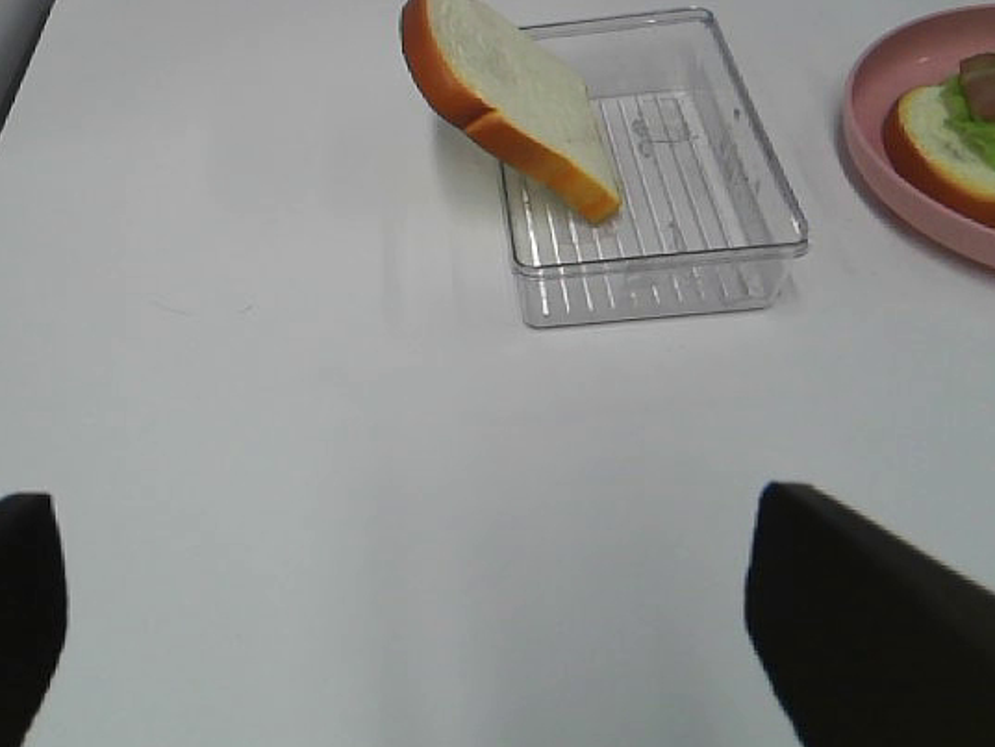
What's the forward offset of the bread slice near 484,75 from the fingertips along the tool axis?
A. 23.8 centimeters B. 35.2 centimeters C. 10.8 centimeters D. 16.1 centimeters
B. 35.2 centimeters
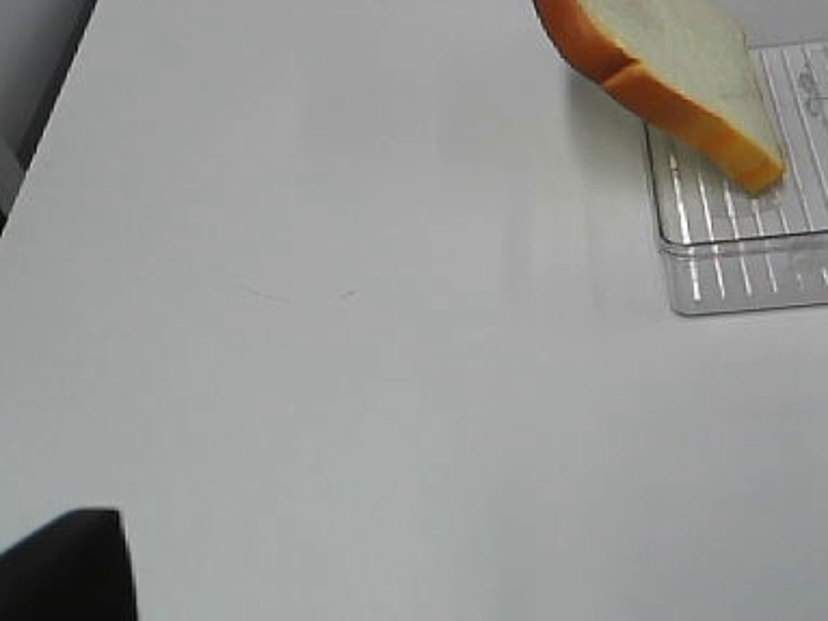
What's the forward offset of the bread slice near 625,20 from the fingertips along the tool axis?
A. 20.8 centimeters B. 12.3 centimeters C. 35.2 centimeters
C. 35.2 centimeters
